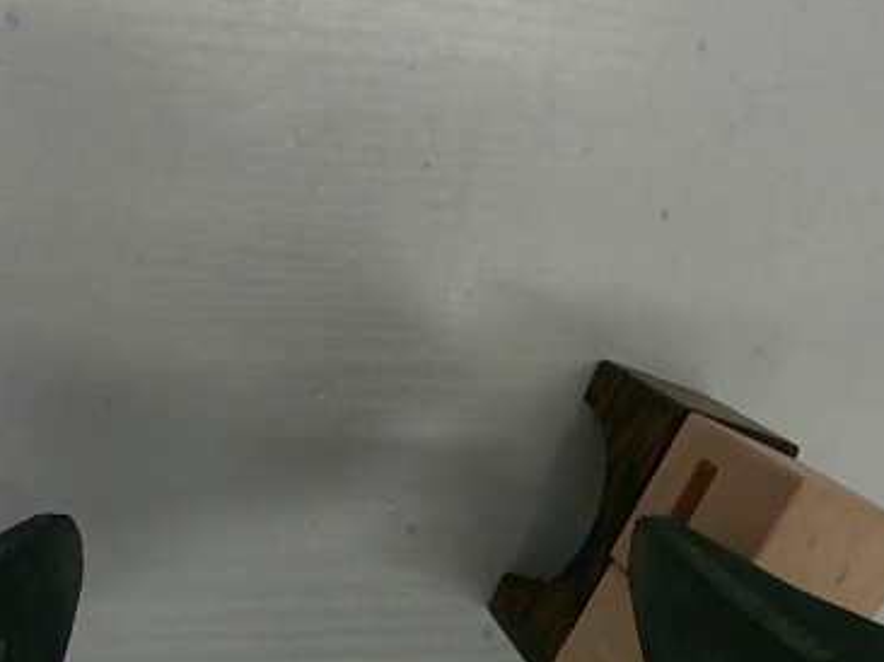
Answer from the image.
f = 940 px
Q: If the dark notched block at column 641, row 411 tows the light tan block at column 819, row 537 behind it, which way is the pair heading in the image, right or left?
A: Left.
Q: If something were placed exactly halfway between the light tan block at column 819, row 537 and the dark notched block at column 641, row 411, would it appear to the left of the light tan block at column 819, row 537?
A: Yes.
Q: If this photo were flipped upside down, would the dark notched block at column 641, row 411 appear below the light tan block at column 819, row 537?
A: Yes.
